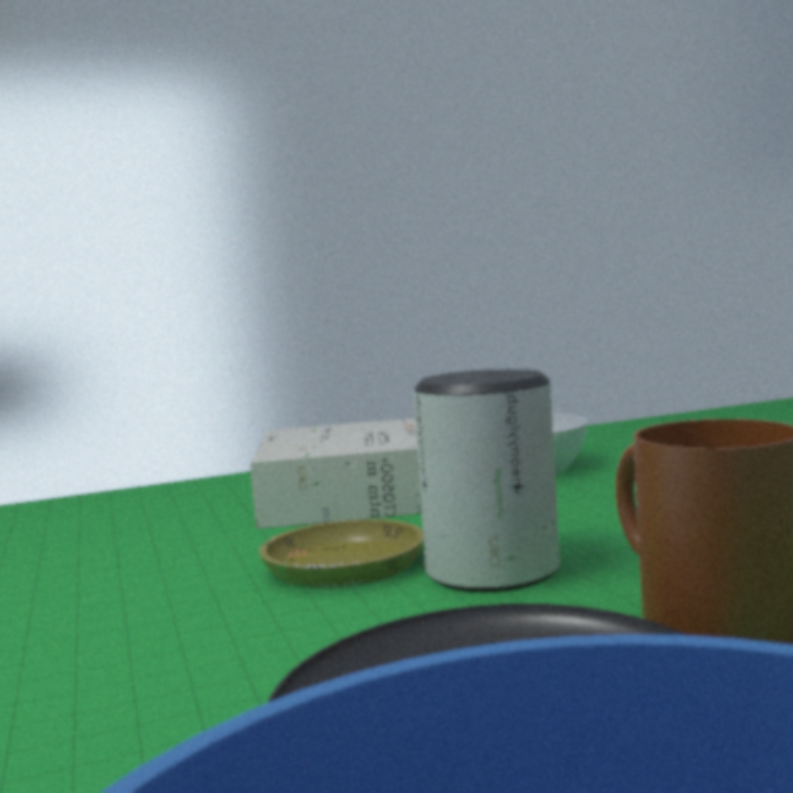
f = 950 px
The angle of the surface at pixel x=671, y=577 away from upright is 1°.
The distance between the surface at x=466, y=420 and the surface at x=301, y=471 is 0.208m.
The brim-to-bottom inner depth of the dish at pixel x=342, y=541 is 0.011m.
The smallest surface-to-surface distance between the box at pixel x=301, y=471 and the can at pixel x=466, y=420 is 0.105m.
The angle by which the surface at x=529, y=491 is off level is 90°.
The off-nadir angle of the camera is 83°.
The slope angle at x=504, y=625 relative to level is 30°.
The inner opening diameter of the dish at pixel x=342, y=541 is 0.088m.
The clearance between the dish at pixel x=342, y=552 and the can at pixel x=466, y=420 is 0.006m.
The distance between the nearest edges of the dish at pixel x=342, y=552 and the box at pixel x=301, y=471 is 0.055m.
